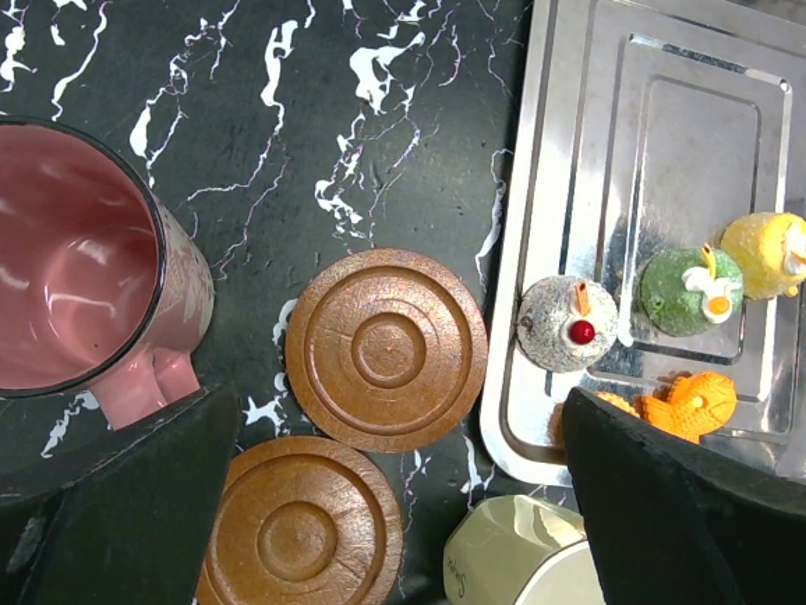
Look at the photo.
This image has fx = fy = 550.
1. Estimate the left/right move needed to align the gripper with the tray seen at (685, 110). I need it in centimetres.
Right by 18.2 cm.
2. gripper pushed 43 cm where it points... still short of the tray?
Nope.
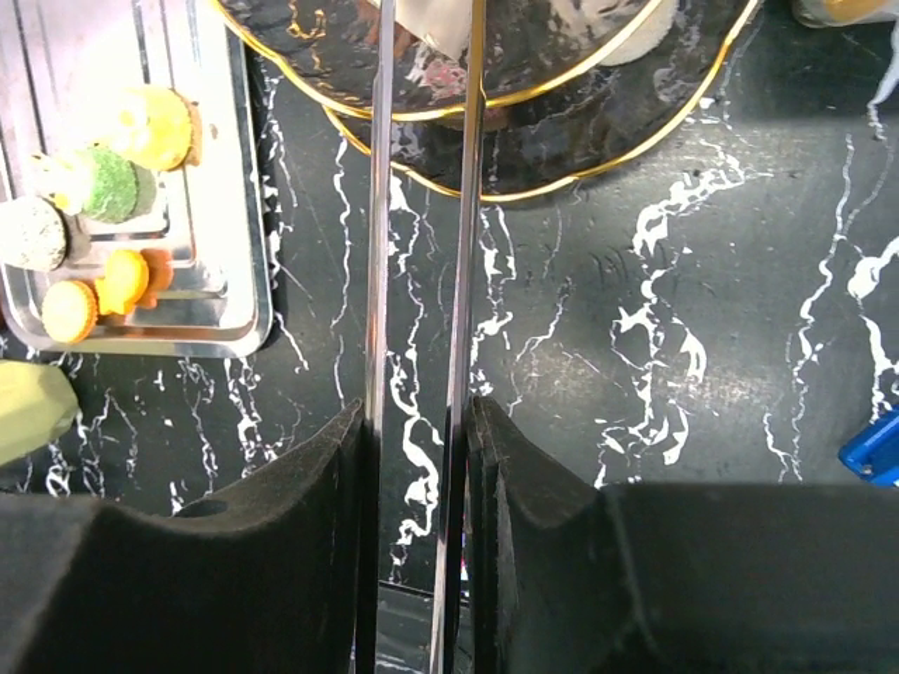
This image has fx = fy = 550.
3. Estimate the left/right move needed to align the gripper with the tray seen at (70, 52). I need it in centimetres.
Left by 25.6 cm.
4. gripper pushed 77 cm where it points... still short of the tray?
Nope.
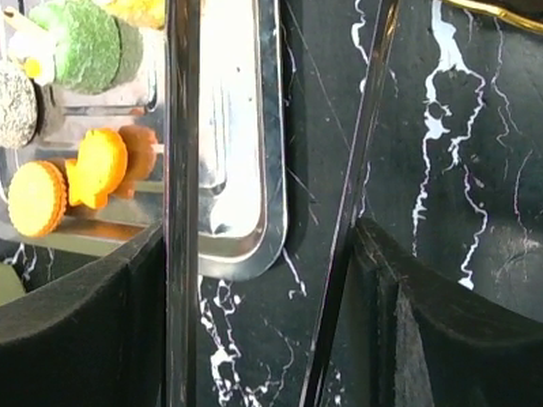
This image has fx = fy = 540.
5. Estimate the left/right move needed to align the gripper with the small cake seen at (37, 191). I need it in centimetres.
Left by 14.9 cm.
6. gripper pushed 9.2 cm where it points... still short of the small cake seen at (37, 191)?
Yep.
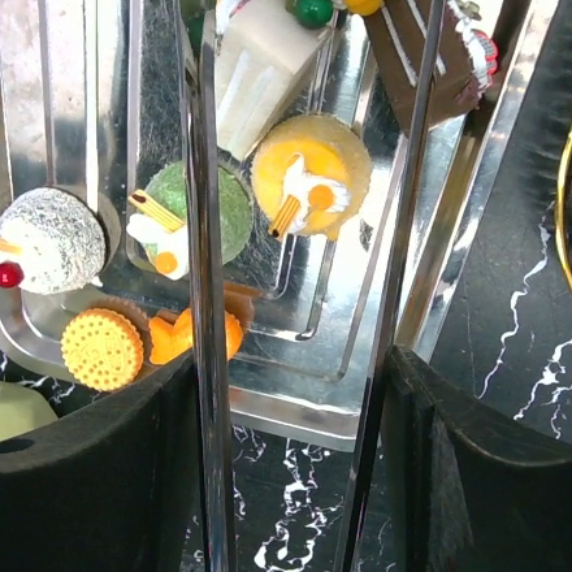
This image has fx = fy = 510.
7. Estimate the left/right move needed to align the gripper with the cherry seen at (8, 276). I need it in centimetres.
Left by 14.6 cm.
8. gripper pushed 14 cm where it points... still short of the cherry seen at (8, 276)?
Nope.
